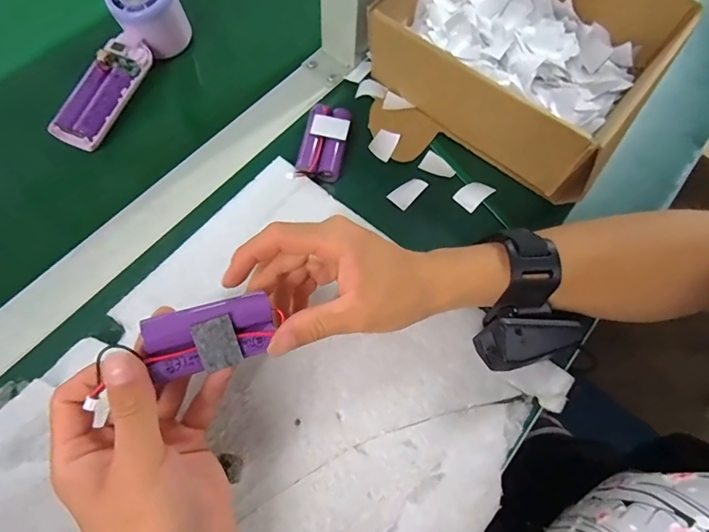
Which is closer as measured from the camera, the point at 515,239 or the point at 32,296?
the point at 515,239

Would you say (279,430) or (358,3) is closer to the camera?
(279,430)

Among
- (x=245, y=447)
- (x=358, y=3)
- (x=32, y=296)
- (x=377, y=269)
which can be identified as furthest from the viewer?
(x=358, y=3)

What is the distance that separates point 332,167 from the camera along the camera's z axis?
35.0 centimetres

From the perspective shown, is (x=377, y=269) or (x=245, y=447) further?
(x=245, y=447)

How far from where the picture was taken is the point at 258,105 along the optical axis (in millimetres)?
392

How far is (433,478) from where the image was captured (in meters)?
0.271

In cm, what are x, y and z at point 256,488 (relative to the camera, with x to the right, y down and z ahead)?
(-6.2, 14.0, 26.7)

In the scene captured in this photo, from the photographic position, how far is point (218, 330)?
0.224m

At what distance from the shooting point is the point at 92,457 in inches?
8.02

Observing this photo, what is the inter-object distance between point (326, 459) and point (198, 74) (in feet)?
1.314

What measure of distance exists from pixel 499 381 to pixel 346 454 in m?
0.117

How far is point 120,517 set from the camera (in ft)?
0.622

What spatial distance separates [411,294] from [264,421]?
130 mm

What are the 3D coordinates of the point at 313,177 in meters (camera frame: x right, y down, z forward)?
(-0.034, -0.074, 0.353)

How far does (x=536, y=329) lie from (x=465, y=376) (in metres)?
0.059

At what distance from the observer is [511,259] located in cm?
27.3

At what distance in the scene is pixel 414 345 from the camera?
0.994 ft

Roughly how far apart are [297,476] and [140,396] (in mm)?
117

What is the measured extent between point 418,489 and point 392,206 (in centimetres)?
21.1

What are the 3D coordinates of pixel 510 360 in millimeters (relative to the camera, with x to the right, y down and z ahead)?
(97, 59, 265)

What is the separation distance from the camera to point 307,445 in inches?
10.92

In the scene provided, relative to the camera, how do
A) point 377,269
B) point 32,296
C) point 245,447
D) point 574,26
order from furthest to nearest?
point 574,26
point 32,296
point 245,447
point 377,269
